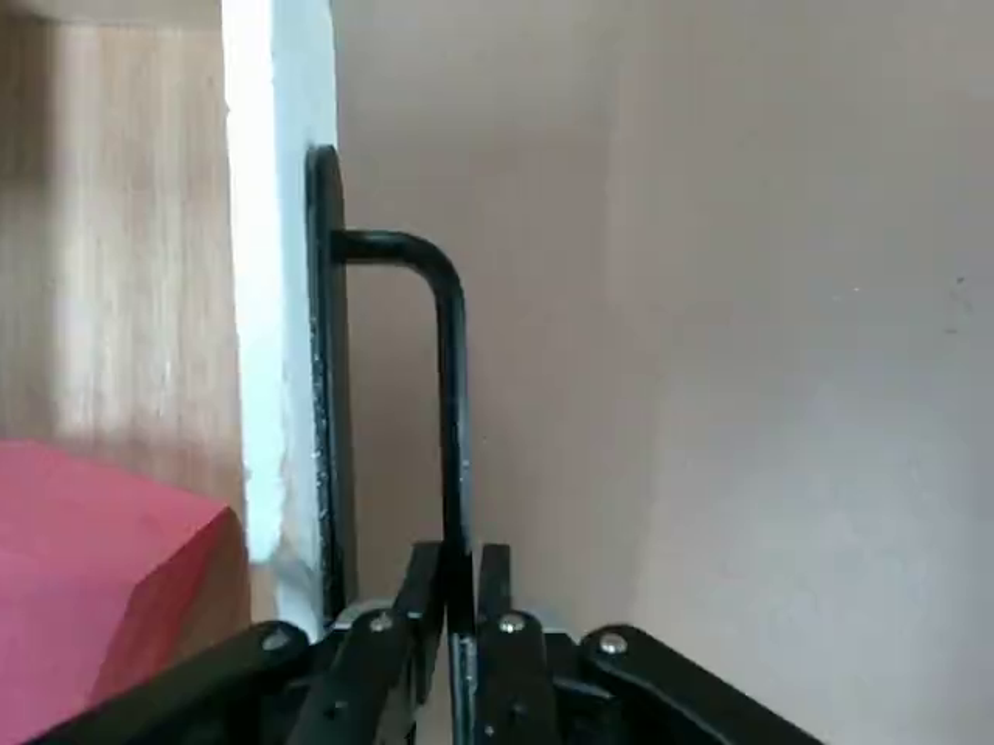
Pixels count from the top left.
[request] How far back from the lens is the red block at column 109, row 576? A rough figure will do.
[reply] 174 millimeters, roughly.
